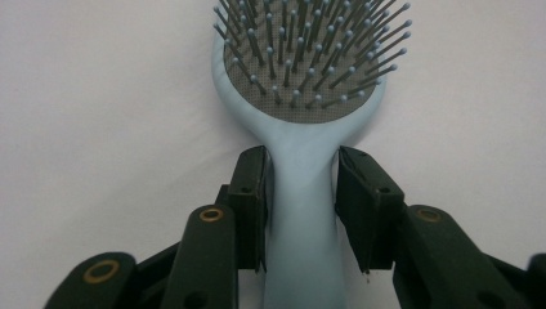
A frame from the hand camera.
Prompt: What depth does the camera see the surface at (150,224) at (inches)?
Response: Around 4.2 in.

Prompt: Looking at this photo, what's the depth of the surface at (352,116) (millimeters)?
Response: It's about 95 mm away.

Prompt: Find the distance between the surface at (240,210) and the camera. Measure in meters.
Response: Approximately 0.069 m.

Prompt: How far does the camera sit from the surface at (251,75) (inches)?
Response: Approximately 3.6 in.

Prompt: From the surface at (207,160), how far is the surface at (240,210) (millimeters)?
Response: Best guess: 52 mm.

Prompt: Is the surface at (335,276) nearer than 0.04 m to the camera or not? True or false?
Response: false

